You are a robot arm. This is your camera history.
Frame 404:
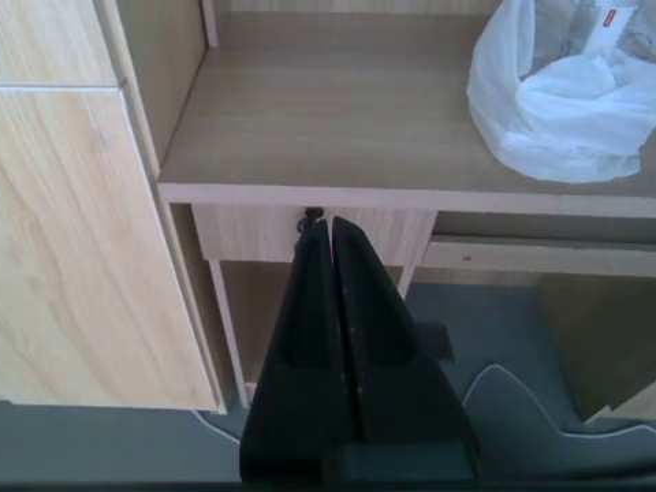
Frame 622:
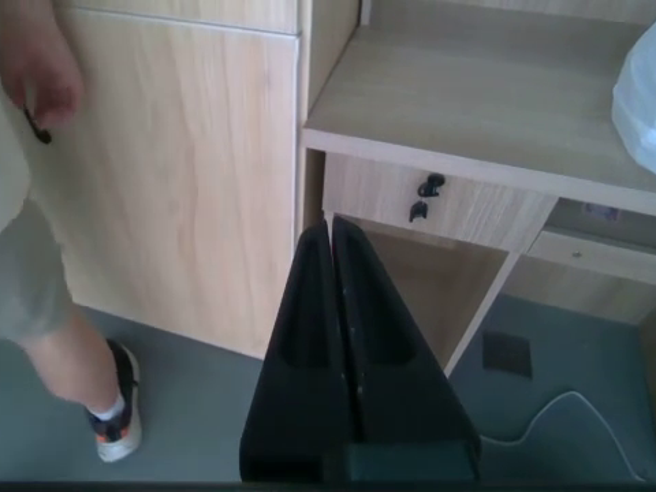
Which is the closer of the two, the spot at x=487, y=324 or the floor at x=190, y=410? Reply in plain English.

It looks like the floor at x=190, y=410 is nearer.

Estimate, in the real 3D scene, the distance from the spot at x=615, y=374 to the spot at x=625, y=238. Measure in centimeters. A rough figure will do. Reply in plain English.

approx 68 cm

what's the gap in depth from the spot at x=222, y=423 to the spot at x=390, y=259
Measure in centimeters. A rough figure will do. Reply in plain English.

The spot at x=390, y=259 is 20 cm farther back.

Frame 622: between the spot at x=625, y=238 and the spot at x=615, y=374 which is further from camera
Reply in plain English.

the spot at x=615, y=374

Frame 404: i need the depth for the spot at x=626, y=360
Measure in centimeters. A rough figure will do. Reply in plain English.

I'd estimate 91 cm.

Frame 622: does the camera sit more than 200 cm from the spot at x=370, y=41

No

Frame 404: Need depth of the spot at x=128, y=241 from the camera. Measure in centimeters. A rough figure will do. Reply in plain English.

53 cm or so.

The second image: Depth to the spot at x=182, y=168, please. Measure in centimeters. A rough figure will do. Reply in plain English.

64 cm.

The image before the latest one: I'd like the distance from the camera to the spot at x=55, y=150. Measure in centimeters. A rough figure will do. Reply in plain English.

About 44 cm from the camera.

